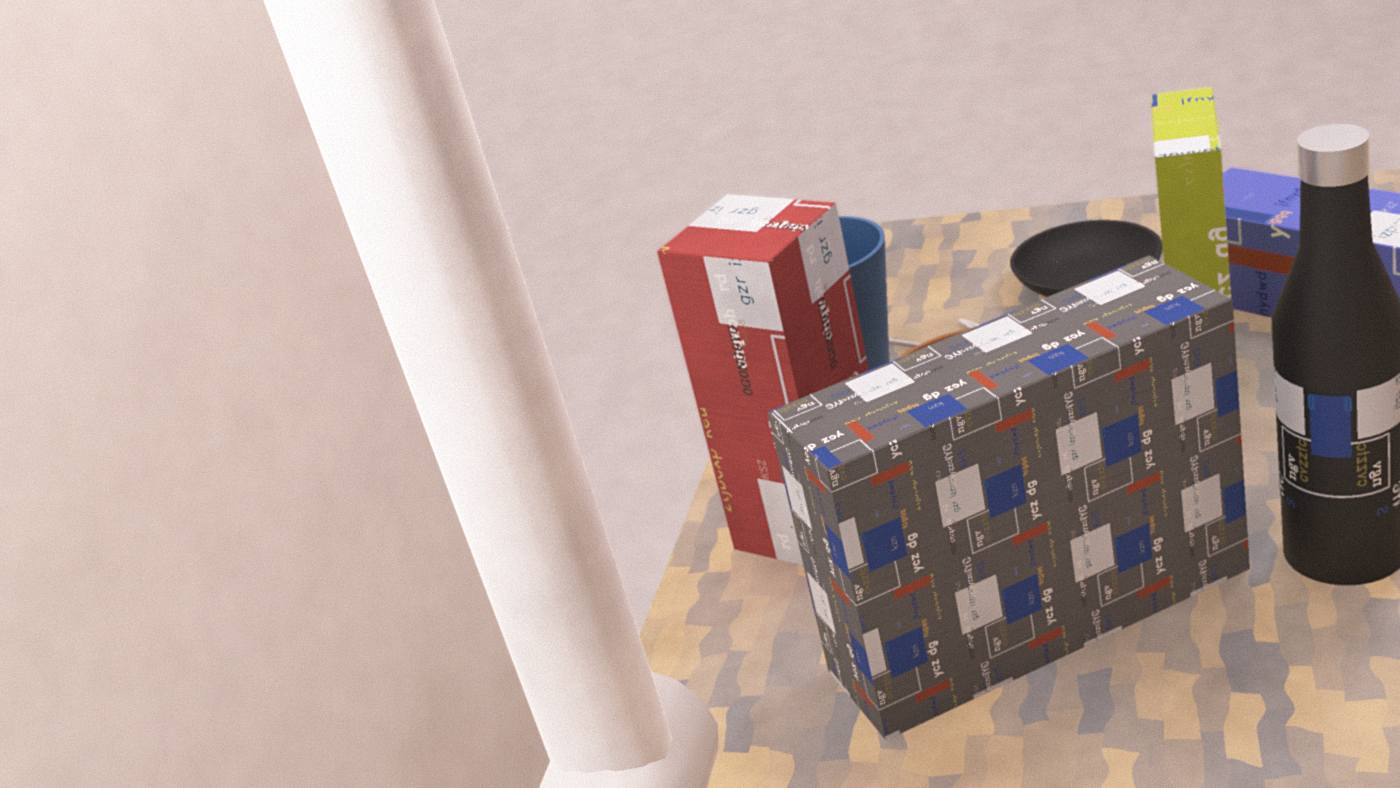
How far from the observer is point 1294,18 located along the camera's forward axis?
3807mm

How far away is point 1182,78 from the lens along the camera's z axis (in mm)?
3647

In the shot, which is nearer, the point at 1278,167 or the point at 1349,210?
the point at 1349,210

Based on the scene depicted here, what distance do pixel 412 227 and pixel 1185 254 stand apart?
579 millimetres

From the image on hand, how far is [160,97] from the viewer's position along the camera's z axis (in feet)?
3.190

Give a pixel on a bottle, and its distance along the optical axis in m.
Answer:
(1338,374), 0.751 m

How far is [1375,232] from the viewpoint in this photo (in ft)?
3.185

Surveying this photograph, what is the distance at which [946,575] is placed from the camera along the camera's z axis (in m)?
0.760

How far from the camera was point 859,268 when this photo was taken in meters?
1.015

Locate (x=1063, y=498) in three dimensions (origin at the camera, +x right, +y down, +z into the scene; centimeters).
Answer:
(17.3, 5.0, 76.9)

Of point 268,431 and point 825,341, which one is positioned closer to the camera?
point 825,341

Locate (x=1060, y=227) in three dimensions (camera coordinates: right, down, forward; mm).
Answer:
(261, -120, 1167)

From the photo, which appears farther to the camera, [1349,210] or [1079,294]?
[1079,294]

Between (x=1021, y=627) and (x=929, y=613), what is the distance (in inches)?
2.23

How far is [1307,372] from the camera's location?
0.759 metres

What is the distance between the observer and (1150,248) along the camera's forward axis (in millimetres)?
1126

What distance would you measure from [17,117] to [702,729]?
51.4cm

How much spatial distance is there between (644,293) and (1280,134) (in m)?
1.336
